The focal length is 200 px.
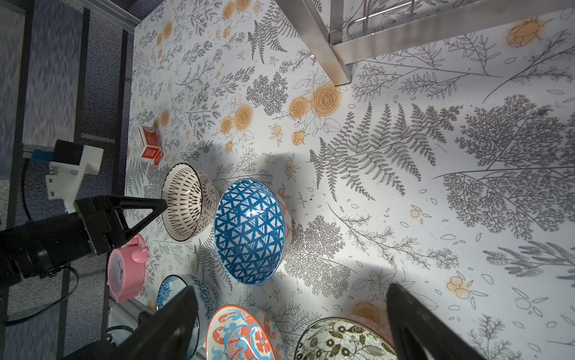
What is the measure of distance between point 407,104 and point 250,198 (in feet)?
0.71

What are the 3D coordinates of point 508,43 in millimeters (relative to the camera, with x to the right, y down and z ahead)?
(186, -110, 171)

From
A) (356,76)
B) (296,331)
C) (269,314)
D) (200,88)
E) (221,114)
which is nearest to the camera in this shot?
(356,76)

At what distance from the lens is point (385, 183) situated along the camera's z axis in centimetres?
21.6

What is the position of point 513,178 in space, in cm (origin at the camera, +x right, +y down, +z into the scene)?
(18.4, -0.3, 16.5)

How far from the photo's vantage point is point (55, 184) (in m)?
0.28

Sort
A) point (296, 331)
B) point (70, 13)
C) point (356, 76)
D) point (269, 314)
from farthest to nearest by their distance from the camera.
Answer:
1. point (70, 13)
2. point (269, 314)
3. point (296, 331)
4. point (356, 76)

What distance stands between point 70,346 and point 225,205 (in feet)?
2.15

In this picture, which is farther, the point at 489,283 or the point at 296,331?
the point at 296,331

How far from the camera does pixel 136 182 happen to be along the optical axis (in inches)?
21.02

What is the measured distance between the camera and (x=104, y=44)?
56.1cm

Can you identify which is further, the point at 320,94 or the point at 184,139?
the point at 184,139

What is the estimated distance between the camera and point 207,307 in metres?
0.30

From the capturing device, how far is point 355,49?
187 millimetres

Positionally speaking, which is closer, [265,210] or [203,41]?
[265,210]

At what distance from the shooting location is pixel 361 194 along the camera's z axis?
22.8 cm

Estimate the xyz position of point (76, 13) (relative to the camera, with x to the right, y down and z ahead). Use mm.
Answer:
(-549, -402, 515)

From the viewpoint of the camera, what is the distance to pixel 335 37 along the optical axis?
0.19m

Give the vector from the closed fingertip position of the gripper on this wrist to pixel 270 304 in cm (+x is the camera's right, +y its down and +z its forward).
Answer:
(-2.8, 11.2, 19.1)

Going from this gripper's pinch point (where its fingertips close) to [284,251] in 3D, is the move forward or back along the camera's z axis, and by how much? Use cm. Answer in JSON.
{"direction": "forward", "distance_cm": 12.3}

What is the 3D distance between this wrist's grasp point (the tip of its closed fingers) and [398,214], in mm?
159

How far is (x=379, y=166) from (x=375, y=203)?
3.7 cm

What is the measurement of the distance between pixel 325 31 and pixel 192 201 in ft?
1.05

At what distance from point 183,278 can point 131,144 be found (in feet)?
1.47

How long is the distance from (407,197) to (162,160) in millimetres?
495

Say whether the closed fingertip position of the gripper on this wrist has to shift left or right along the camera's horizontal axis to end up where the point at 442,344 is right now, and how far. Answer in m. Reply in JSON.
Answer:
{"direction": "right", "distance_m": 0.045}

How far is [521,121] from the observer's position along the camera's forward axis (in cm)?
16.5
